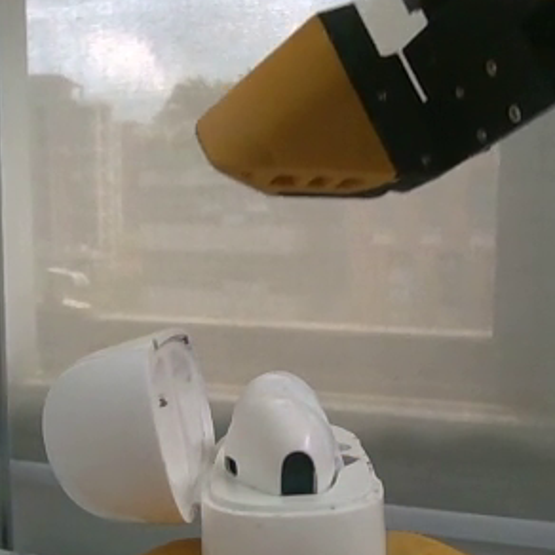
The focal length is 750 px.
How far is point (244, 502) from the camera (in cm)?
7.6
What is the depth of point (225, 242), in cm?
81.7
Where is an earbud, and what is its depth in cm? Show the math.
Location: (278, 449)
Edge pixels: (229, 434), (333, 434)
Span in pixels = 333 − 229 = 104 px
Real span ≈ 1.1 cm
Distance = focal length × real span / span in pixels = 750 × 1.1 / 104 = 7.9 cm
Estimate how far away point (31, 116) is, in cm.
85.4
